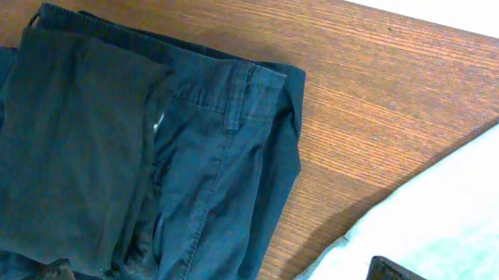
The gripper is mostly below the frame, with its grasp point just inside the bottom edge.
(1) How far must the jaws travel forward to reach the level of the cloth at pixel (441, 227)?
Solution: 12.2 centimeters.
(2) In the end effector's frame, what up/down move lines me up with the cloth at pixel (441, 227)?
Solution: Down: 7.5 centimeters.
